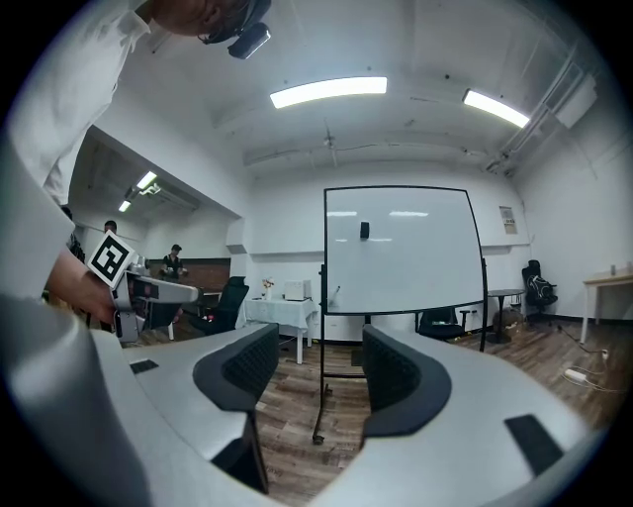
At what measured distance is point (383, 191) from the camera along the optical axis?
1.039 m

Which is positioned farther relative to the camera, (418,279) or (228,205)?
(228,205)

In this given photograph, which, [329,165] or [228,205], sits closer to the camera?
[228,205]

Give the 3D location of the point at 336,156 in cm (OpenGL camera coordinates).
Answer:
(32.8, 174.4, -245.9)

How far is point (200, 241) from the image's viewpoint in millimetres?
3119

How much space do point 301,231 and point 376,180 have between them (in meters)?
1.601

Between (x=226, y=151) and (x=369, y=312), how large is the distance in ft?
10.117

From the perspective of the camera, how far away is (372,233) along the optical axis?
0.993 meters

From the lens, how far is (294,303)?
1.755m

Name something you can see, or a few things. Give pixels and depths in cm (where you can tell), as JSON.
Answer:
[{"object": "white whiteboard", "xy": [403, 250], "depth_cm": 94.1}, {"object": "wheeled stand", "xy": [318, 411]}]

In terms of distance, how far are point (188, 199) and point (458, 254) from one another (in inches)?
203.40

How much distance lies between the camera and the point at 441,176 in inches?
84.50

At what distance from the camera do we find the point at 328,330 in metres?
2.246

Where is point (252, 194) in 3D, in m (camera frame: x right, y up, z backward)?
(-1.384, 1.218, -2.888)

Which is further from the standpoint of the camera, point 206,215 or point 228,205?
point 206,215

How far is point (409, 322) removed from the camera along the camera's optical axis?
194.3 centimetres

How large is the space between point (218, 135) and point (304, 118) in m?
1.426

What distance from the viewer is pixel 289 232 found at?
2579 mm
